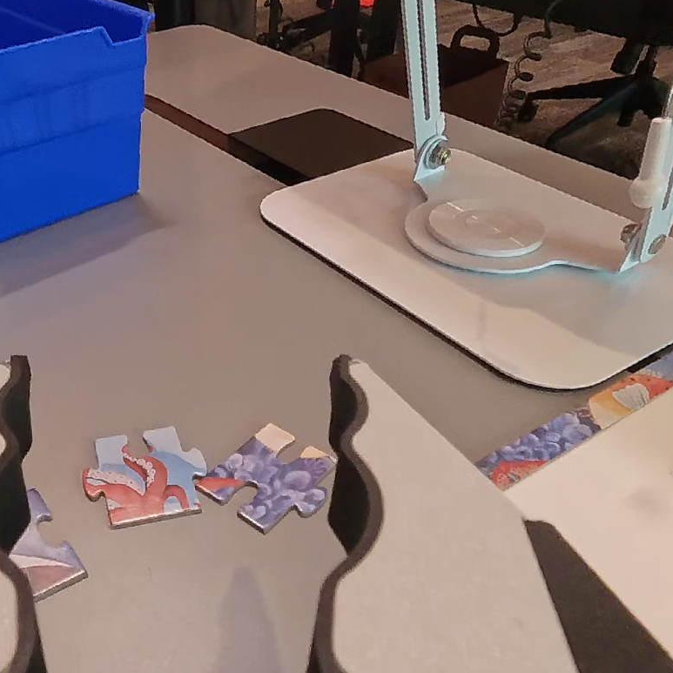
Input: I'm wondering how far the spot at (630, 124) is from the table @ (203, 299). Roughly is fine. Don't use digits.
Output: Two hundred eighty centimetres.
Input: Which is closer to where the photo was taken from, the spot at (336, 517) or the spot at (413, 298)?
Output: The spot at (336, 517).
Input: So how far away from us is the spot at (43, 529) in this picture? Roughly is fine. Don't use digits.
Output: Twenty-three centimetres.
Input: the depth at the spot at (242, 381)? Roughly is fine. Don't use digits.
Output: Thirty-one centimetres.
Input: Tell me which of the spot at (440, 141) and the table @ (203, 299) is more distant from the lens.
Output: The spot at (440, 141).
